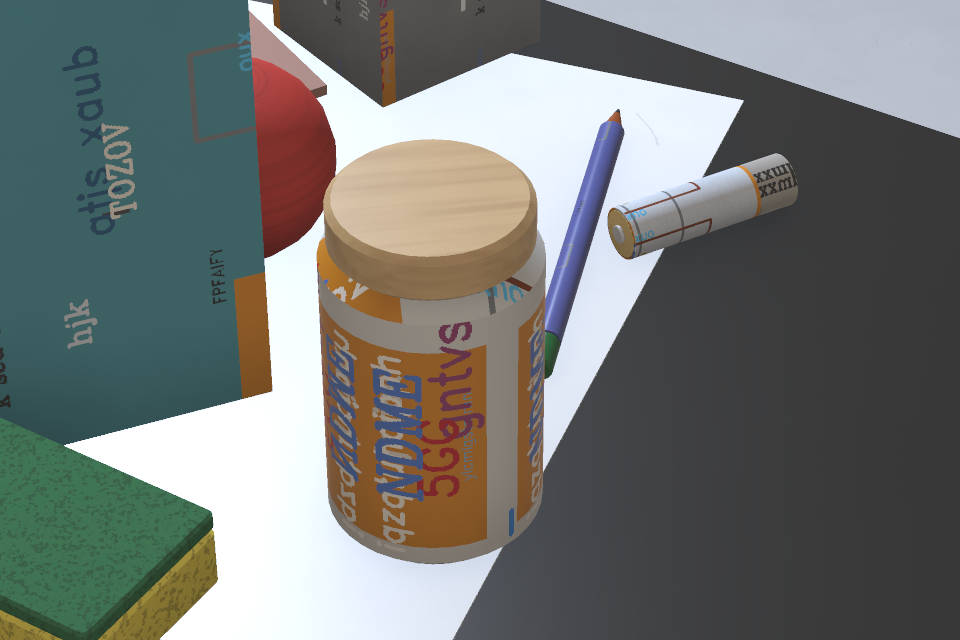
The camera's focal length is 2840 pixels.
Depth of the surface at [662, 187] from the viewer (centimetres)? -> 98.4
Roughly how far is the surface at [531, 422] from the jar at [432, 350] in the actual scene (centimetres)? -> 5.2
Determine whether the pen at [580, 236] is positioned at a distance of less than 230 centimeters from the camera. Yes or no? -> Yes
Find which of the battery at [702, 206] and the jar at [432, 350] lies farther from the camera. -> battery
